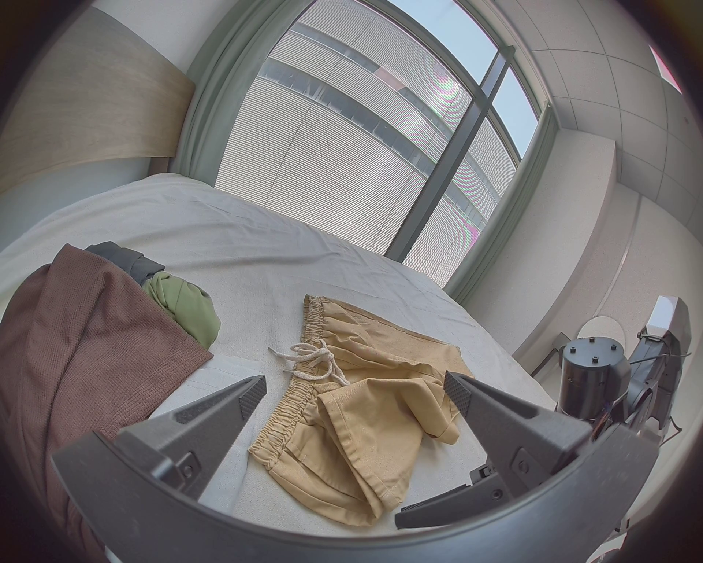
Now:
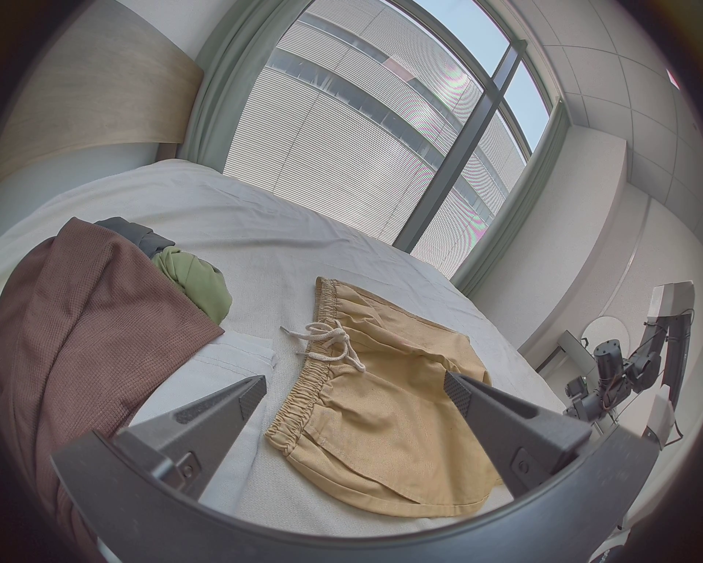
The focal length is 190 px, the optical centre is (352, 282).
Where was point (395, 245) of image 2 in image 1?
[388, 255]
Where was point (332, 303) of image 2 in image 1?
[319, 322]
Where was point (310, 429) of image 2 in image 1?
[291, 446]
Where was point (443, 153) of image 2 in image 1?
[434, 160]
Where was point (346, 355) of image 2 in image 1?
[331, 373]
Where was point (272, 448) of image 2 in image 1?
[256, 462]
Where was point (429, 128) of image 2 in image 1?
[420, 135]
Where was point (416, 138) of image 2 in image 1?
[407, 146]
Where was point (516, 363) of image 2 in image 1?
[510, 369]
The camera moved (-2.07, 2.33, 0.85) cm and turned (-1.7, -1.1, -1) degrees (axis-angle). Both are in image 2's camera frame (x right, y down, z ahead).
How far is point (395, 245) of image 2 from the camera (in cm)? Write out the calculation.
In image 1: (388, 255)
Lens distortion: small
With the camera's turn undone = (388, 255) rotated by (1.7, 1.1, 1) degrees = (392, 250)
Disparity in y = 250 - 245 = 5 px, too small to triangulate
Depth ≈ 145.5 cm
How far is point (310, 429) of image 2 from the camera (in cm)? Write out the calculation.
In image 1: (291, 446)
Lens distortion: too large to triangulate
Depth ≈ 15.0 cm
